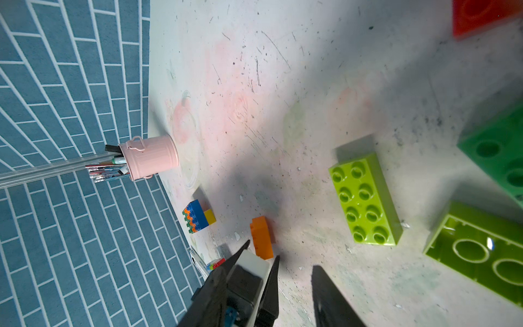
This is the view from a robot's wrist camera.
- If the end effector travels 10 inches straight along where it's pointed, does it stop short of the orange brick at column 258, row 225? (Y/N)
- N
- How far forward until the jaws are level with the lime-green studded plastic brick at column 358, row 179 in inches? Reply in plain English.
- In the pointing direction, the distance still to close between the jaws and the lime-green studded plastic brick at column 358, row 179 is 2.3 inches.
- how far left-right is the orange brick at column 258, row 225 relative to the hand
Give it in inches. Reply in plain English.
- To line the gripper up with the orange brick at column 258, row 225, it needs to move 0.4 inches to the left.
- Which way to the lime-green studded plastic brick at column 358, row 179 from the tool tip, left or right? Reply in plain English.
- To grasp the lime-green studded plastic brick at column 358, row 179, the jaws have to slide right.
